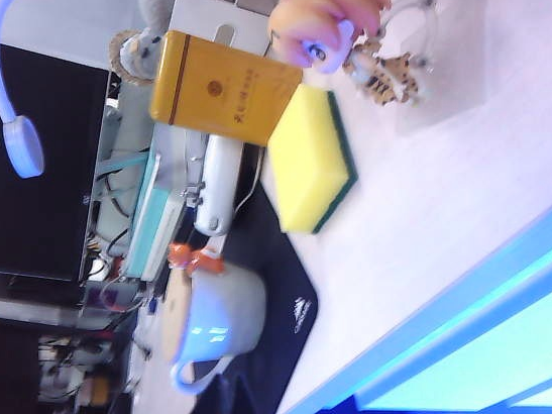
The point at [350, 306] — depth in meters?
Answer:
0.303 meters
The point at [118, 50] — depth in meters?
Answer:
0.589 meters
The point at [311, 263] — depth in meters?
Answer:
0.366 meters
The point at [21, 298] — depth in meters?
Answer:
1.485 meters
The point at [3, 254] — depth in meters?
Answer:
0.857 meters
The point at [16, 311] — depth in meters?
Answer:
1.588 meters
